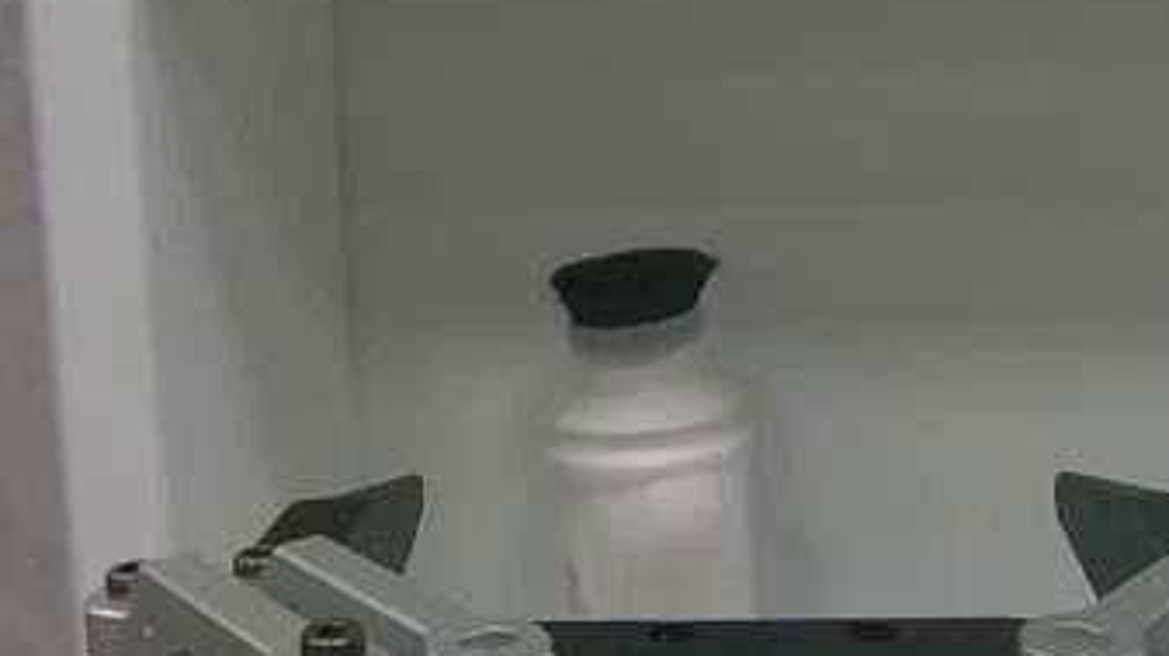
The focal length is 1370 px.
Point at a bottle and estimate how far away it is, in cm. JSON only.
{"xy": [646, 428], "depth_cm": 25.1}
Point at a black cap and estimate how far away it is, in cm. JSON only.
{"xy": [622, 289], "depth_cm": 25.6}
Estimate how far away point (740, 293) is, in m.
0.306
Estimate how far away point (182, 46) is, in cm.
23.1
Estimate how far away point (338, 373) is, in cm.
30.2
